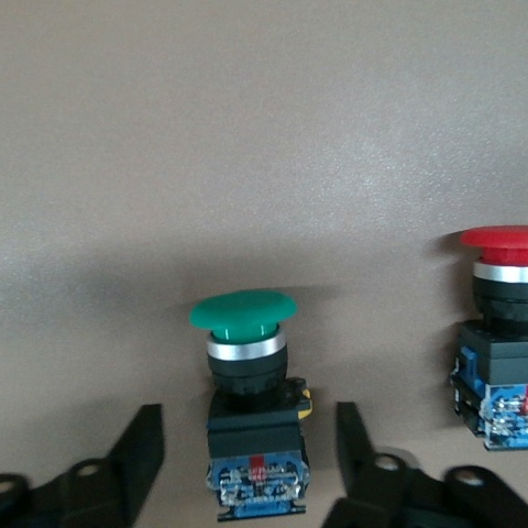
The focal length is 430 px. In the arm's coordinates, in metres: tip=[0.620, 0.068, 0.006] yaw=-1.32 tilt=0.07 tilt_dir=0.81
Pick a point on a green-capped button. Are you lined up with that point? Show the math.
Green-capped button: pixel (245, 362)
Where the gripper would land: (248, 420)
Gap right in the picture ≈ 0.002 m
Gap up in the picture ≈ 0.027 m
Picture right, in the arm's axes = (cos(yaw), sin(yaw)) = (cos(-1.32), sin(-1.32)) = (0.248, -0.969)
Picture up, in the arm's axes = (-sin(yaw), cos(yaw)) = (0.969, 0.248)
Move = gap right * picture right + gap up * picture up = 0.002 * (0.248, -0.969) + 0.027 * (0.969, 0.248) = (0.027, 0.005) m
Goal = tip + move = (0.620, 0.068) + (0.027, 0.005) = (0.647, 0.073) m
Distance to move = sqrt(0.027^2 + 0.005^2) = 0.027 m
Lined up (within 0.02 m)? 0.027 >= 0.02, so no
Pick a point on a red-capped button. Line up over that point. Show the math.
Red-capped button: pixel (521, 331)
Where the gripper would land: (248, 420)
Gap right in the picture ≈ 0.096 m
Gap up in the picture ≈ 0.037 m
Picture right, in the arm's axes = (cos(yaw), sin(yaw)) = (cos(-1.32), sin(-1.32)) = (0.248, -0.969)
Picture up, in the arm's axes = (-sin(yaw), cos(yaw)) = (0.969, 0.248)
Move = gap right * picture right + gap up * picture up = 0.096 * (0.248, -0.969) + 0.037 * (0.969, 0.248) = (0.060, -0.084) m
Goal = tip + move = (0.620, 0.068) + (0.060, -0.084) = (0.680, -0.016) m
Distance to move = sqrt(0.060^2 + (-0.084)^2) = 0.103 m
Lined up before moving (within 0.02 m)? 0.103 >= 0.02, so no
